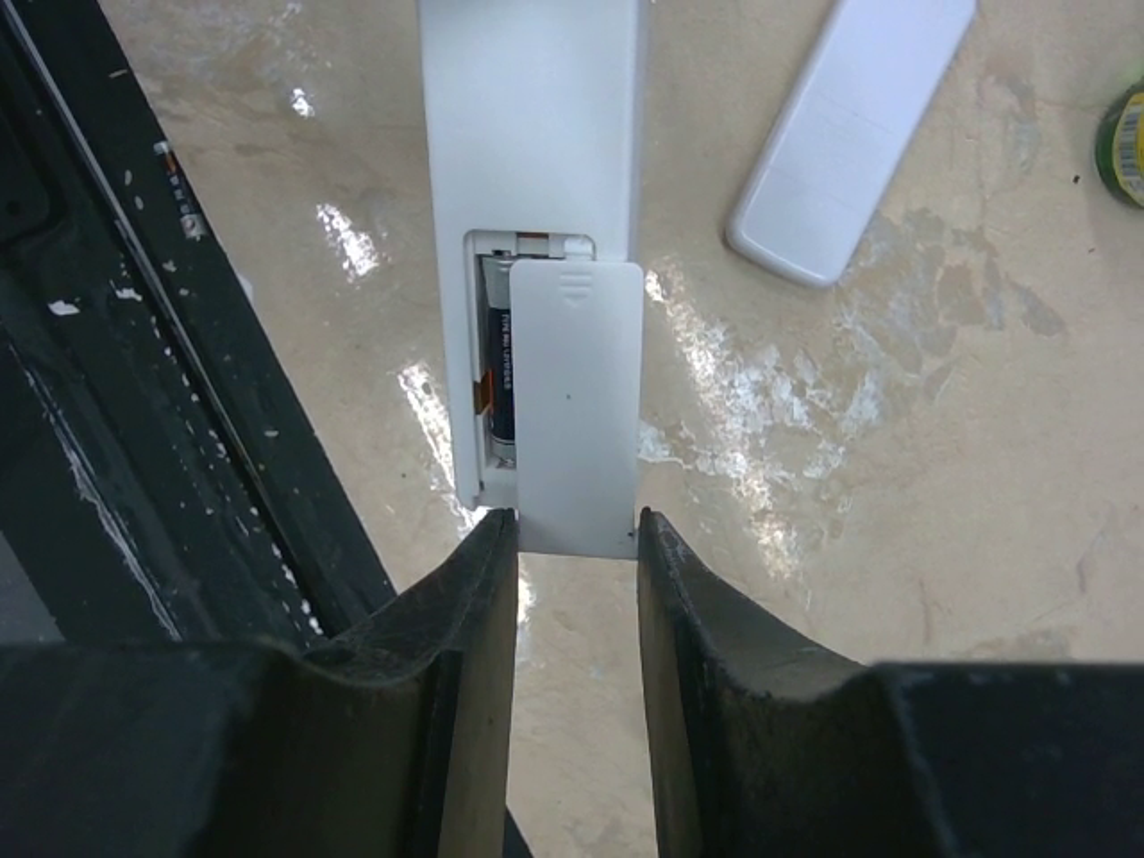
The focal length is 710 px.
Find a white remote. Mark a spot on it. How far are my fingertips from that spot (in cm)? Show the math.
Where the fingertips would meet: pixel (579, 524), depth ≈ 14.9 cm
White remote: pixel (851, 115), depth ≈ 28.8 cm
Ahead = object depth - fingertip depth = 28.8 - 14.9 = 13.9 cm
Right of the fingertips ≈ 11.1 cm
Down from the fingertips ≈ -15.2 cm
Distance = sqrt(ahead^2 + right^2 + down^2) = sqrt(13.9^2 + 11.1^2 + (-15.2)^2) = 23.4 cm
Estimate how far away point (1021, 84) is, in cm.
30.4
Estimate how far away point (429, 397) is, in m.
0.322
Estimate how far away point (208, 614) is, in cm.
33.2
